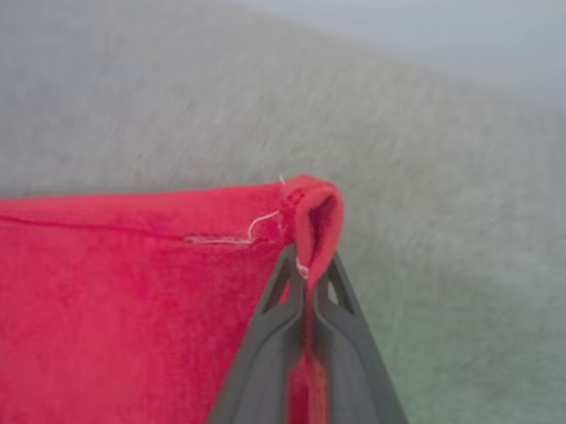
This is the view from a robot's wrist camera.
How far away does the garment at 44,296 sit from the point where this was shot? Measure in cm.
17.9 centimeters
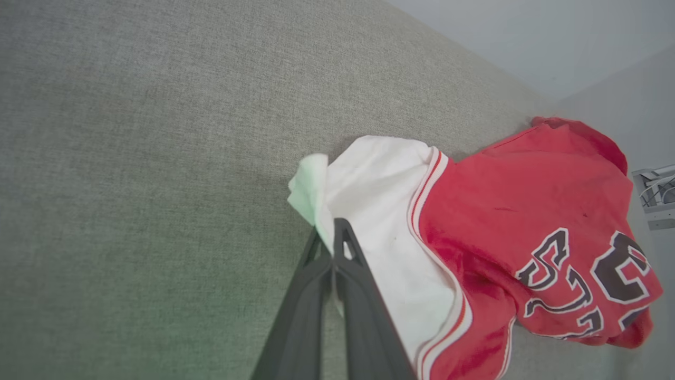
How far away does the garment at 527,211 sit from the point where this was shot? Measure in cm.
20.1 centimeters
